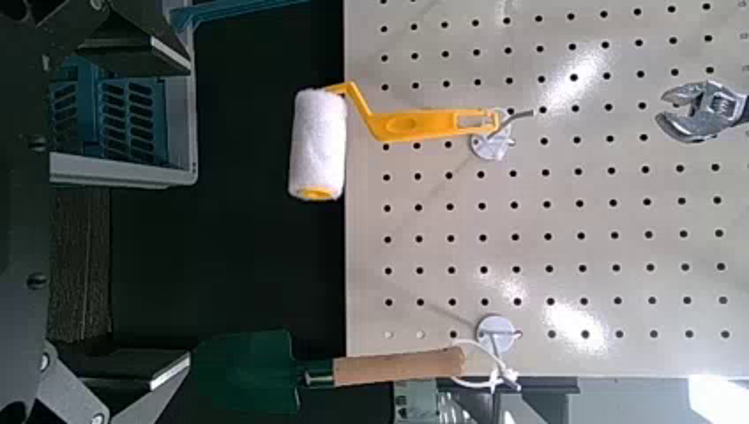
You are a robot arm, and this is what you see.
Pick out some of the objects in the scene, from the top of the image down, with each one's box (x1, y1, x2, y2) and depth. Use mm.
white pegboard: [344, 0, 749, 376]; 335 mm
blue plastic basket: [49, 57, 170, 166]; 295 mm
yellow paint roller: [290, 81, 502, 201]; 279 mm

